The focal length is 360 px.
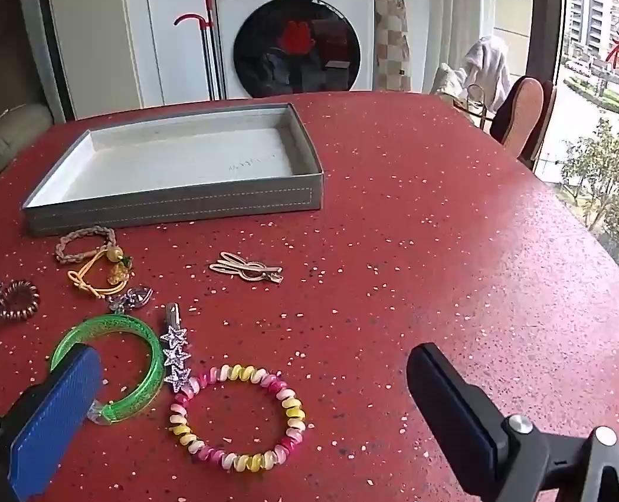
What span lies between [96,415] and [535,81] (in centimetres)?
105.1

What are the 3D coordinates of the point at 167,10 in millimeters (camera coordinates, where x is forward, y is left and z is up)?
(1096, 509, 933)

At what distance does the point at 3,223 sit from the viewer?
315mm

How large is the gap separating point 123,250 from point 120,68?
99.1 cm

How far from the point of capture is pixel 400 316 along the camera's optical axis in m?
0.241

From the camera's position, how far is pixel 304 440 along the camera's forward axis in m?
0.173

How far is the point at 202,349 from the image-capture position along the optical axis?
0.703ft

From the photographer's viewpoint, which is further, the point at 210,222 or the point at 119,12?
the point at 119,12

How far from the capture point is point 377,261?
0.283 meters

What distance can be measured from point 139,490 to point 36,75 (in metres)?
1.583

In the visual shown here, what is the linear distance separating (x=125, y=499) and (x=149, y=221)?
240mm

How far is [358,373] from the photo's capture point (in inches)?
8.14

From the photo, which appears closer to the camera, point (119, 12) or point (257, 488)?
point (257, 488)

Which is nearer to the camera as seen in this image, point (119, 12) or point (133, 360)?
point (133, 360)

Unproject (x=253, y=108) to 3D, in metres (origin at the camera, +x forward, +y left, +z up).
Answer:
(0.463, 0.072, 0.194)

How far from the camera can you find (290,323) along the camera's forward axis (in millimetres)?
234

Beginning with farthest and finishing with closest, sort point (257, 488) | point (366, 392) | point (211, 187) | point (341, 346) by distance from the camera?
point (211, 187) → point (341, 346) → point (366, 392) → point (257, 488)

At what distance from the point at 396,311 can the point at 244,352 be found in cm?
10.6

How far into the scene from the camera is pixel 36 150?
1.559ft

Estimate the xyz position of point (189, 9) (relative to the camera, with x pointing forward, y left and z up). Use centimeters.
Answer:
(111.0, 42.2, 93.3)

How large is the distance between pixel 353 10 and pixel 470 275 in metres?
1.314

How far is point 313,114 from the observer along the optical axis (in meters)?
0.534

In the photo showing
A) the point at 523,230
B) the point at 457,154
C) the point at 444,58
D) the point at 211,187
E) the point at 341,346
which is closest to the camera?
the point at 341,346
